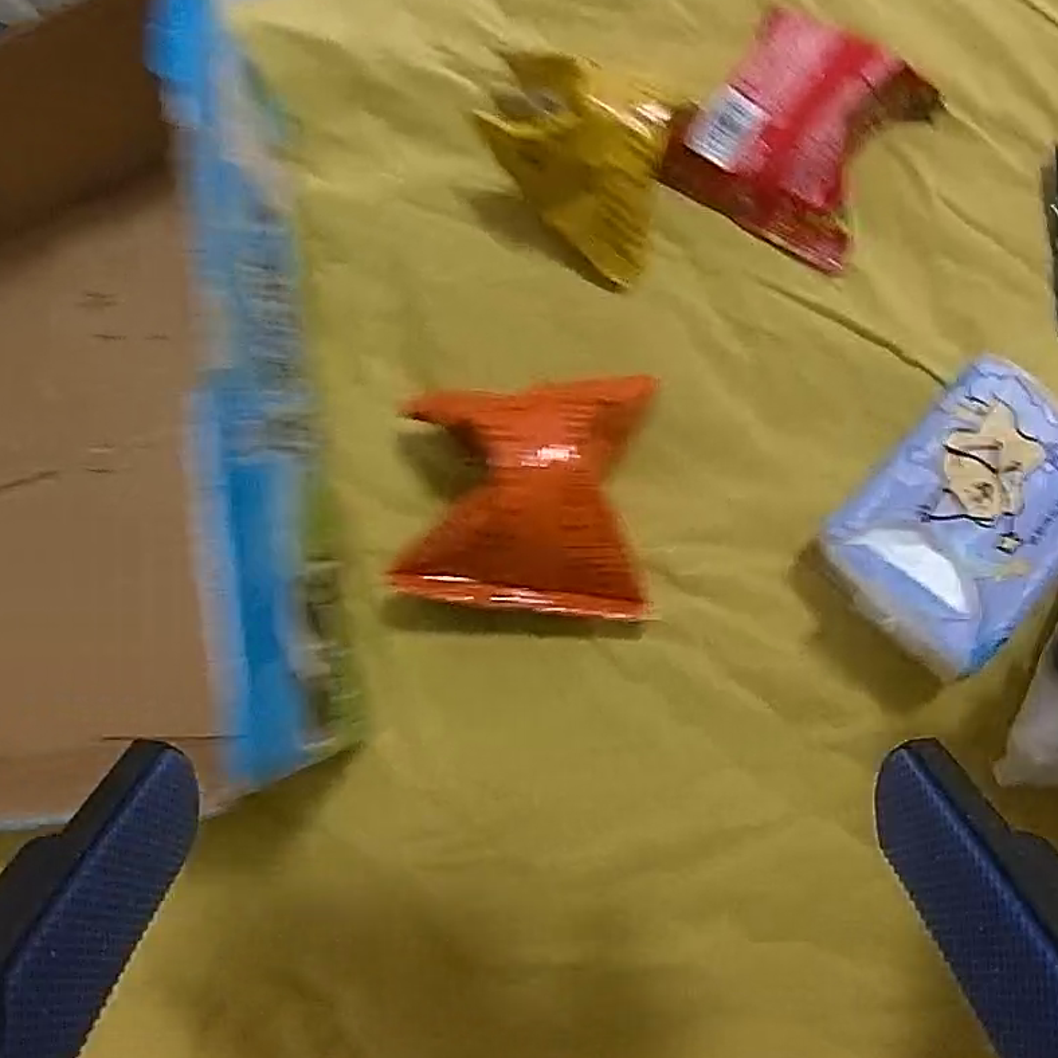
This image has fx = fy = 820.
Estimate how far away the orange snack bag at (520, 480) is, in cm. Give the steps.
True size ≈ 6.7 cm
Opposite edges: (517, 608), (523, 391)
Size in the image = √((523 - 517)² + (608 - 391)²) = 217 px
Depth = focal length · true size / size in the image = 820 · 6.7 / 217 = 25.3 cm
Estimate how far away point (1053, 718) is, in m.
0.210
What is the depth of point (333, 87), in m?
0.292
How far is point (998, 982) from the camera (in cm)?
7.5
